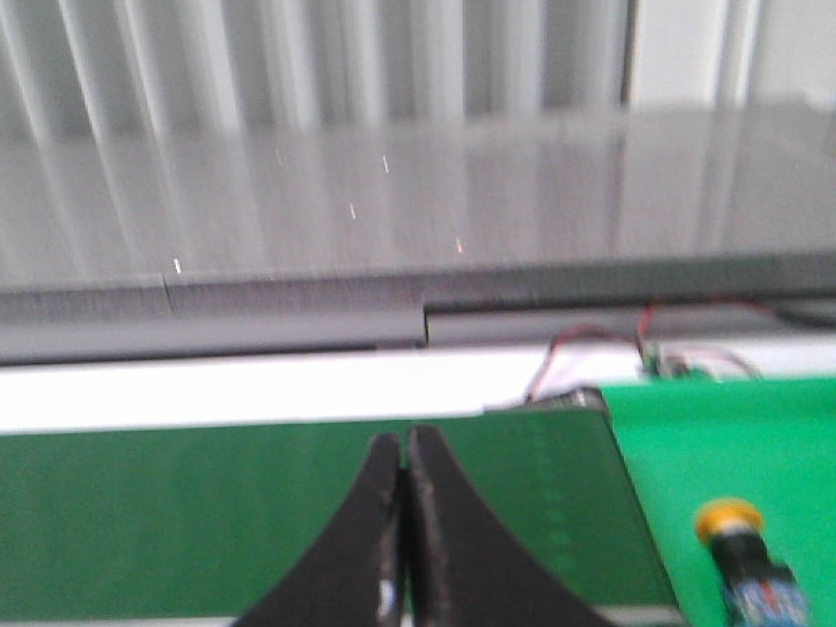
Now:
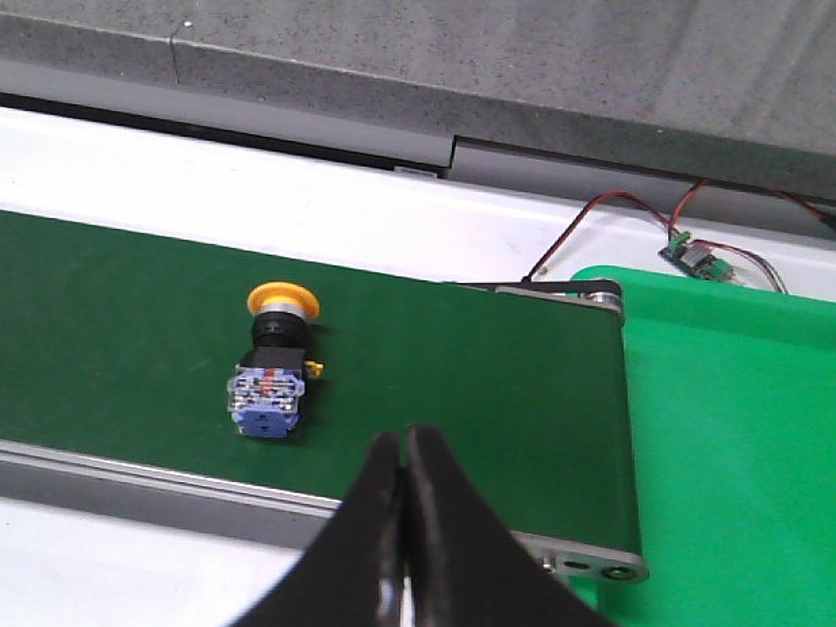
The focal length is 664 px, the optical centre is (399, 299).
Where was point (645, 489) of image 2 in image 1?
[687, 583]
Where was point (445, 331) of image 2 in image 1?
hidden
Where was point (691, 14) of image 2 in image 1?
[602, 184]
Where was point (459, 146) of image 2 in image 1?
[431, 320]
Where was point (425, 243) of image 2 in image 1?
[416, 406]
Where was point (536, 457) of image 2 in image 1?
[555, 547]
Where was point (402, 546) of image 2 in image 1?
on the gripper
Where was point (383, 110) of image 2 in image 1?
[356, 299]
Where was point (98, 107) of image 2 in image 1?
[103, 356]
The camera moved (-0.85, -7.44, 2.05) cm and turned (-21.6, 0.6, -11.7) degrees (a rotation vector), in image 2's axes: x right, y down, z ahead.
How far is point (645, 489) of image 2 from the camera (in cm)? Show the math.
In image 1: (687, 583)
Lens distortion: small
Without the rotation = (687, 583) rotated by (21.6, -0.6, 11.7) degrees = (619, 363)
Disparity in y = 363 - 489 = -126 px
Pixels from centre = 363 - 299 = 64 px
Depth = (focal length * move down - pixels from centre * move ahead) / disparity = (664 * (-7.44) - 64 * 2.05) / (-126) = (-4940.16 - 131.2) / (-126) = -5071.36 / (-126) = 40.2 cm
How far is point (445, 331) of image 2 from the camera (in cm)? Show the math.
In image 1: hidden, so can't triangulate
Depth by eye ~ 38.5 cm
